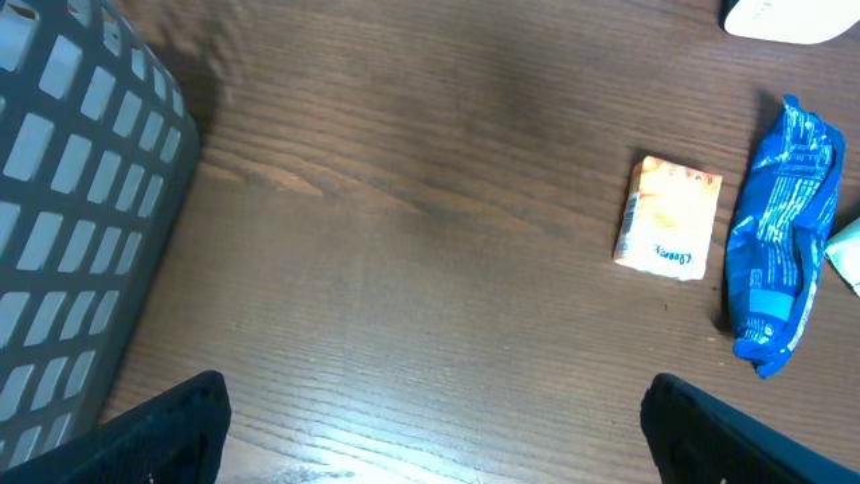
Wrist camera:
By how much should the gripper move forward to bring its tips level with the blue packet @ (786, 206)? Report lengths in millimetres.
211 mm

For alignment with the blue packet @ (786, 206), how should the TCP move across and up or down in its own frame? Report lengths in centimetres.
24.5 cm to the right / 3.6 cm down

